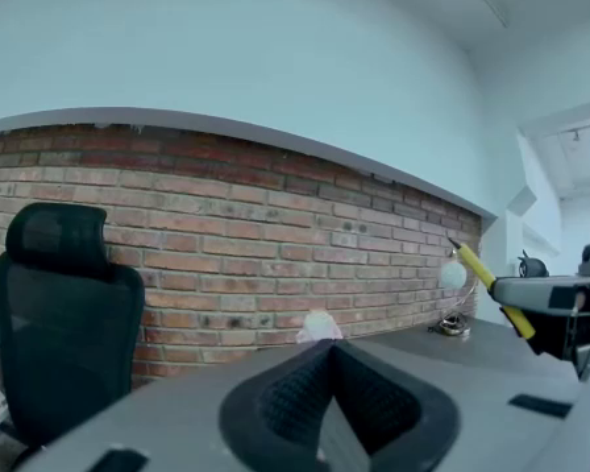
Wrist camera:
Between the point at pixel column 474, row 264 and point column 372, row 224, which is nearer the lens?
point at pixel column 474, row 264

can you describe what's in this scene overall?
a dark gripper is in front of a grey table, with a brick wall and a pale painted wall above it. there's a black office chair on the left, and a yellow tool with a dark tip near another piece of equipment on the right. a whitish-pink item and a round white thing are also by the wall.

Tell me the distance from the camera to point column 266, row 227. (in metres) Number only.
0.648

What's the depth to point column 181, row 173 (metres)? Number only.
0.583

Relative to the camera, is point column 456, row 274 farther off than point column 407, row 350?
yes

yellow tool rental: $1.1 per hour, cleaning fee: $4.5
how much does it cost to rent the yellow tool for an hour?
it costs $1.1 per hour.

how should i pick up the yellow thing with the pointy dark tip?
by the yellow body, away from the tip

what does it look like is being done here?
it looks like a yellow pointed tool is being held or moved over a table.

